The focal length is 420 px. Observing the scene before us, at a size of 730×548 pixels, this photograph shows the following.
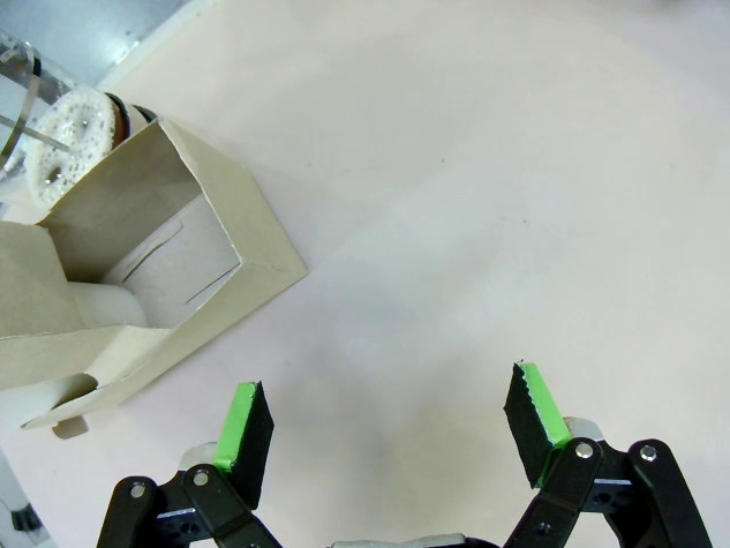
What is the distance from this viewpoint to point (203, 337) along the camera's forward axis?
221 mm

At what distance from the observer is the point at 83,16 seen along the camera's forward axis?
1.39 m

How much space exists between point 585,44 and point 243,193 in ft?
0.81

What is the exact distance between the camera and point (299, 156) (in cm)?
25.3

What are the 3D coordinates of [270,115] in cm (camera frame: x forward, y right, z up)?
(25.8, -6.2, 10.4)

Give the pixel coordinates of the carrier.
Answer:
(243, 223)

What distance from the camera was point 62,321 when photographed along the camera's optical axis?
147 mm

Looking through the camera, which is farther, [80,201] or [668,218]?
[668,218]

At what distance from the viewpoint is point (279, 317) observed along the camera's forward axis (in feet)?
0.81

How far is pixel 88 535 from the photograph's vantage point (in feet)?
0.85

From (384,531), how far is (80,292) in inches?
9.34

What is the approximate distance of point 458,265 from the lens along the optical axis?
0.773 ft

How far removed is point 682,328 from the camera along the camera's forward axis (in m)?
0.21

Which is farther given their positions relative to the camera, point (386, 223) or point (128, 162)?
point (386, 223)

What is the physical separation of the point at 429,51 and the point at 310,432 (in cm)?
25.3

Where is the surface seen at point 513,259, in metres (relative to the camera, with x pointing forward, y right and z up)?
(0.231, 0.086, 0.009)

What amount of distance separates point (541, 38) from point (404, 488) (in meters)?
0.31
